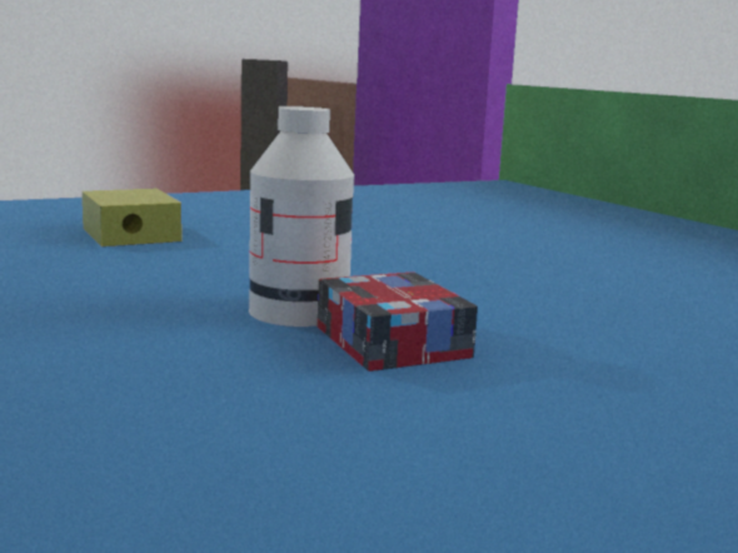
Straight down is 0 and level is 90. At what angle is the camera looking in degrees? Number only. 75
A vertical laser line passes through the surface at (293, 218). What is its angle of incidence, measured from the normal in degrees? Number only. 90
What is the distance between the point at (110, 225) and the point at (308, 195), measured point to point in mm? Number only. 257
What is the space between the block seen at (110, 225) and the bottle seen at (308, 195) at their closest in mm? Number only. 182
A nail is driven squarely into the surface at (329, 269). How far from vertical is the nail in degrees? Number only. 90
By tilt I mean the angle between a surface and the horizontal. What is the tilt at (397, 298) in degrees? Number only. 0
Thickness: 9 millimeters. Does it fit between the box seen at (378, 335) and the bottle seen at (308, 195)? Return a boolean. false
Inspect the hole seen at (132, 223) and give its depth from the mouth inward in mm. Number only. 31
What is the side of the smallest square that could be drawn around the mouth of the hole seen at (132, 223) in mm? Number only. 17
